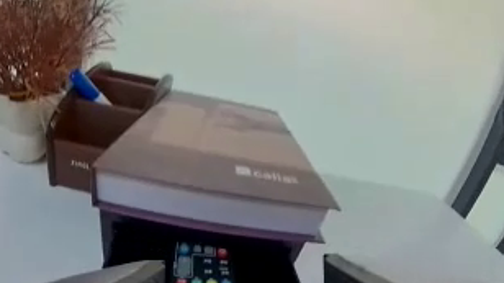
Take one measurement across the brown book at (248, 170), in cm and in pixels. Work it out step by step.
Actual size ≈ 17.6 cm
Endpoints: (111, 145), (326, 185)
Size in pixels = sqrt((326 - 111)^2 + (185 - 145)^2) = 219 px
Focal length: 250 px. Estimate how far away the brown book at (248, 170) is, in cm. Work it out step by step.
Depth = focal length * actual size / size in pixels = 250 * 17.6 / 219 = 20.1 cm
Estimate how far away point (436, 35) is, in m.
0.72
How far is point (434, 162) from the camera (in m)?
0.91
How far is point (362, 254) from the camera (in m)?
0.28
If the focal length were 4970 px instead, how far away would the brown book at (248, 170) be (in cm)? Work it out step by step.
Depth = focal length * actual size / size in pixels = 4970 * 17.6 / 219 = 399.4 cm
